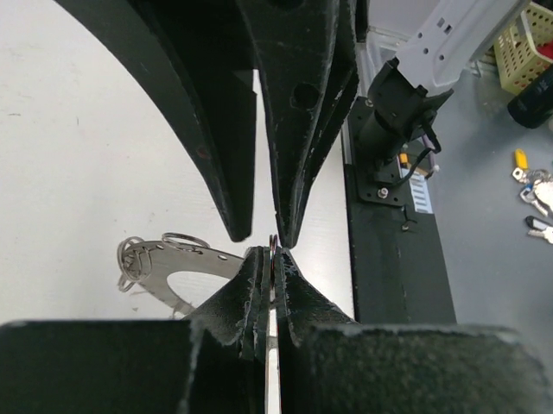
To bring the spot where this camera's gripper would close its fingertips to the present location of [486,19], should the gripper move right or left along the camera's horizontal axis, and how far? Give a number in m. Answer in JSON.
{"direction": "right", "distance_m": 0.209}

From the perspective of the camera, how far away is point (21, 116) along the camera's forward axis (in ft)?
1.423

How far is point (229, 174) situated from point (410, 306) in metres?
0.368

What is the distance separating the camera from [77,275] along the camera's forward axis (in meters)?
0.364

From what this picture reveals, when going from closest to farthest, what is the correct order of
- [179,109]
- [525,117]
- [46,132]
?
[179,109] → [46,132] → [525,117]

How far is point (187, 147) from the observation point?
135mm

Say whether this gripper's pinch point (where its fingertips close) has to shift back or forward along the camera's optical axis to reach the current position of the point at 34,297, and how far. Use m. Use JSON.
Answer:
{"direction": "forward", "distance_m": 0.196}

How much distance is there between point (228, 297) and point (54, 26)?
22.94 inches

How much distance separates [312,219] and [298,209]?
12.59 inches

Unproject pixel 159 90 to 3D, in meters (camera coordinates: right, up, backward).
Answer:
(-0.037, 0.036, -0.118)

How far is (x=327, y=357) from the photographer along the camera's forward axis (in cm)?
3.2

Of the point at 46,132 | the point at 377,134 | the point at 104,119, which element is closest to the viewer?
the point at 46,132

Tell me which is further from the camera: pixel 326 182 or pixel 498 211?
pixel 498 211

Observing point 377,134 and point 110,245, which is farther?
point 377,134

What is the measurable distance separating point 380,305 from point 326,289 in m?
0.067

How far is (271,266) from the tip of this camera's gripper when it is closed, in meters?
0.029

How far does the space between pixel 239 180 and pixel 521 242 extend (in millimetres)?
539

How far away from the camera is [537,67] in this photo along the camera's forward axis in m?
0.673

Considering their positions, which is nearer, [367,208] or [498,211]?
[367,208]

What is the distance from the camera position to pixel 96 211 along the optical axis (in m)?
0.401

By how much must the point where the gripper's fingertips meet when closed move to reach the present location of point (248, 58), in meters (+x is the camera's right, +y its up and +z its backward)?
(-0.010, 0.080, -0.004)

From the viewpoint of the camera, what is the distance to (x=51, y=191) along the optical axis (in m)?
0.399

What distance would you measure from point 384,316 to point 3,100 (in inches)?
20.10

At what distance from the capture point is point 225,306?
0.086m

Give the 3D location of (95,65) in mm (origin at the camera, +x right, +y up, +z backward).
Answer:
(-242, 189, -499)

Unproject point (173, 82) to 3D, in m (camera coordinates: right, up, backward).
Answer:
(-0.031, 0.038, -0.113)

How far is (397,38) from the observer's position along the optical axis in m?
0.722
